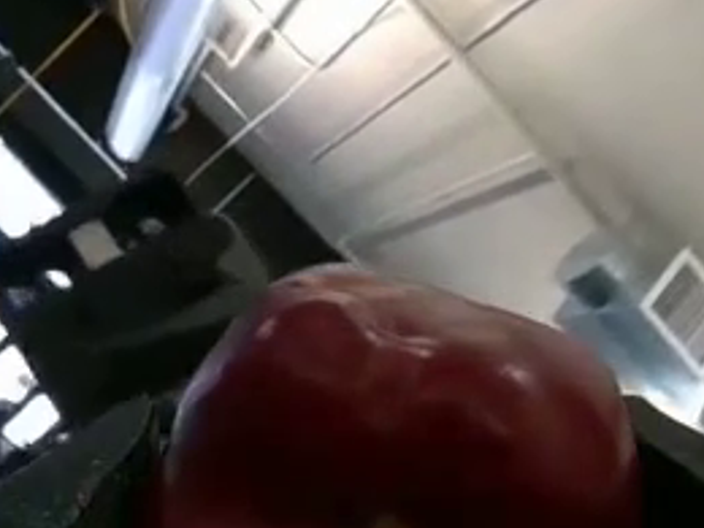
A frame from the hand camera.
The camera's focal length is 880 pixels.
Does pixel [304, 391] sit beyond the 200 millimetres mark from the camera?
no
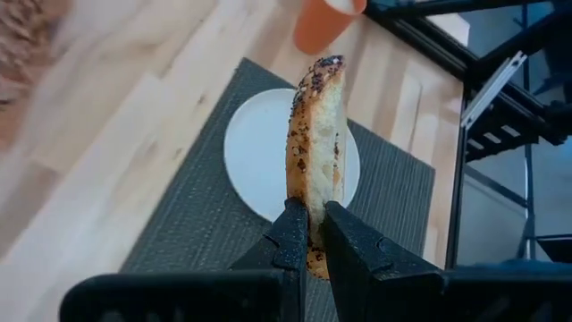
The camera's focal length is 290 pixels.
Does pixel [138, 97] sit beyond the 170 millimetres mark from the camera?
yes
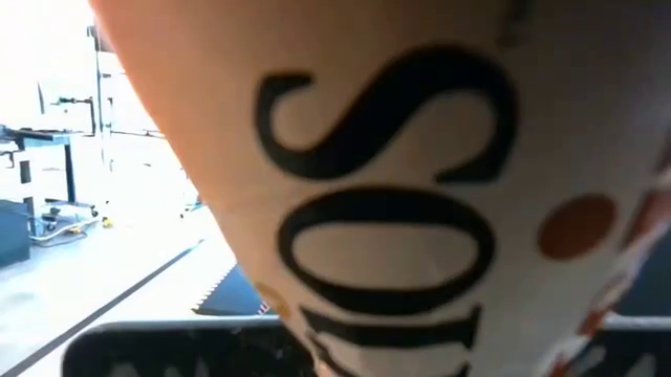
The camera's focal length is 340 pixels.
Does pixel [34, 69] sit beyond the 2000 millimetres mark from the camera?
yes
